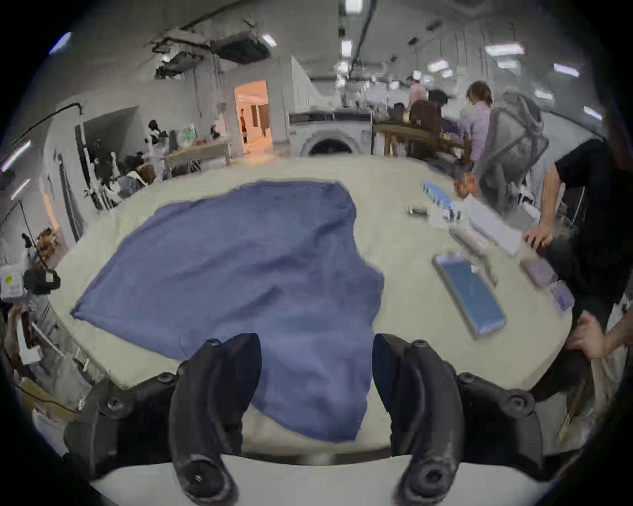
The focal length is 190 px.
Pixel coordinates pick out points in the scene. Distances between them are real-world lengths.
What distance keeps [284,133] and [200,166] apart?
3.100 m

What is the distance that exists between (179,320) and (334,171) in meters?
0.687

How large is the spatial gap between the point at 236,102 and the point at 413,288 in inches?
270.60

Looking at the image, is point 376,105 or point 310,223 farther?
point 376,105

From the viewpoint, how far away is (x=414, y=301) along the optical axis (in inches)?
8.59

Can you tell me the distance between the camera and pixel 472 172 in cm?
74.4

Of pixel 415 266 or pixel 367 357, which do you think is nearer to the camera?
pixel 367 357

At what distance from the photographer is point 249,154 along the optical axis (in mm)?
4691

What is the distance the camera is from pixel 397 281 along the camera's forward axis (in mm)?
247

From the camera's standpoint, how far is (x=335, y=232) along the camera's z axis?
0.325 meters

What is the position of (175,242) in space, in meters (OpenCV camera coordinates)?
(-0.311, -0.023, 0.337)

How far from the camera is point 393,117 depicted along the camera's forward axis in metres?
1.181

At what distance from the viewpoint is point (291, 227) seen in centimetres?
34.1

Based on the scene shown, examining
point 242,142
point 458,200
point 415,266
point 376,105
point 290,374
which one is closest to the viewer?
point 290,374

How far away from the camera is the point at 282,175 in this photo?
682mm

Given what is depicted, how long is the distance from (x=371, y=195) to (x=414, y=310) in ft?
1.179

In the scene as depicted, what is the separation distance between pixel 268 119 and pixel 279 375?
6766 millimetres

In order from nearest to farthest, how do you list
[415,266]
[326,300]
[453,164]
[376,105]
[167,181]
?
[326,300], [415,266], [453,164], [167,181], [376,105]

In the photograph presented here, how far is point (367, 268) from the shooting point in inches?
10.18

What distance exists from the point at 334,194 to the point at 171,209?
0.515 m

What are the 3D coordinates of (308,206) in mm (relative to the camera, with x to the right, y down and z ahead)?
(-17, -101, 395)

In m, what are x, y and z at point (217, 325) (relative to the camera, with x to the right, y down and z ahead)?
(-0.118, 0.087, 0.193)
